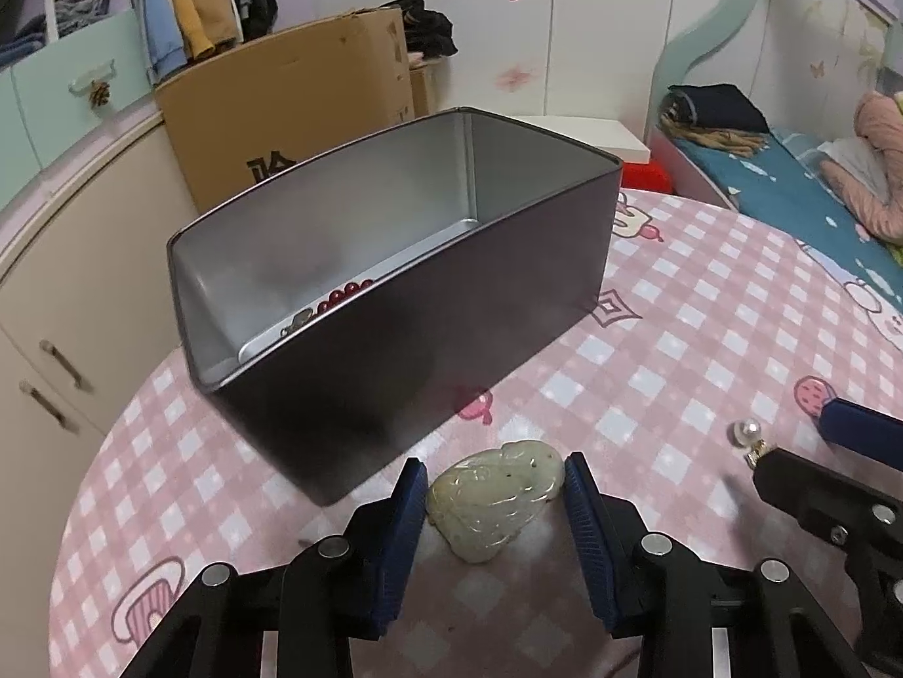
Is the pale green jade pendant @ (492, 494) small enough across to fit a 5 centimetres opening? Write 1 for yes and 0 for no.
1
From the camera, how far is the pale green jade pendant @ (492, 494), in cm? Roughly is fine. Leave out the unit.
11
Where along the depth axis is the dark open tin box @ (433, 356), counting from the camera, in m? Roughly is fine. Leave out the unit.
0.11
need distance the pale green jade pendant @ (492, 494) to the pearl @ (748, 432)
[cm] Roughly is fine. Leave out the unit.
10
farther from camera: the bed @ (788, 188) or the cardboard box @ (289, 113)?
bed
